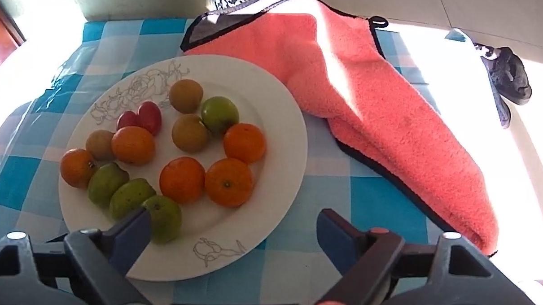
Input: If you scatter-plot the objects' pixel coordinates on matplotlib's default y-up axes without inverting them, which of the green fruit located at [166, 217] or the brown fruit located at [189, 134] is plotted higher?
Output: the green fruit
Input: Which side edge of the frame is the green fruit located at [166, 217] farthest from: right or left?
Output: right
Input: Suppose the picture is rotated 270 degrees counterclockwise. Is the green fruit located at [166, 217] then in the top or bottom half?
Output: top
